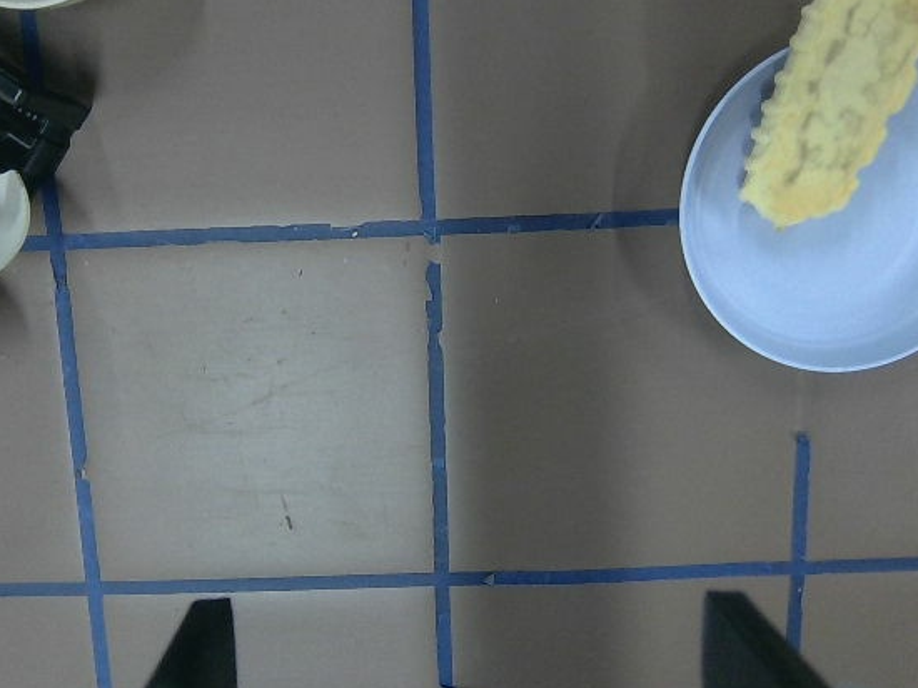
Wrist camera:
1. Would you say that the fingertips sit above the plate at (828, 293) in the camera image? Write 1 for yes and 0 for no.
0.
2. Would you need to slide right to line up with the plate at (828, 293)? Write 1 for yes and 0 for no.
1
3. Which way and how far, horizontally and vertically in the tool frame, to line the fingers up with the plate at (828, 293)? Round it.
25 cm right, 5 cm up.
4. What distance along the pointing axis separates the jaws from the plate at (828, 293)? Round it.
Approx. 34 cm.
